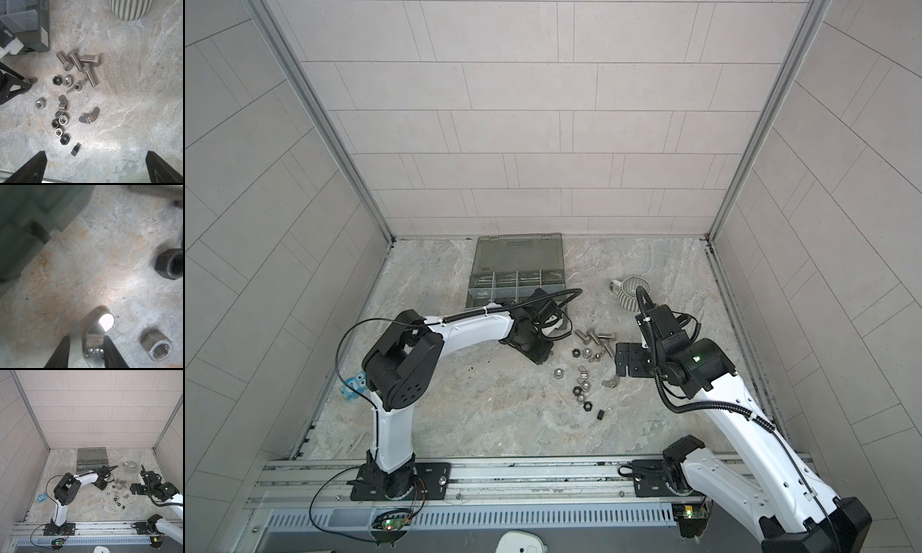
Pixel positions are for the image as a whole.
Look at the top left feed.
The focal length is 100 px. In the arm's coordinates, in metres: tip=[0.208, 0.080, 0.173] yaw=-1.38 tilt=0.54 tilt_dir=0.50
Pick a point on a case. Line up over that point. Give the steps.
Case: pixel (44, 31)
Where the gripper would land: (106, 123)
Offset right in the image ≈ -0.151 m
Offset up in the image ≈ 0.217 m
Image right, in the arm's axes = (cos(yaw), sin(yaw)) = (cos(-1.38), sin(-1.38)) = (0.190, -0.982)
Image up, in the arm's axes = (-sin(yaw), cos(yaw)) = (0.982, 0.190)
Move = offset right × image right + offset up × image up = -0.151 × (0.190, -0.982) + 0.217 × (0.982, 0.190) = (0.184, 0.190) m
Goal = tip + move = (0.208, 0.080) + (0.184, 0.190) = (0.392, 0.270) m
Distance to move = √(0.184² + 0.190²) = 0.264 m
Already lined up (within 0.02 m)? 0.264 ≥ 0.02, so no
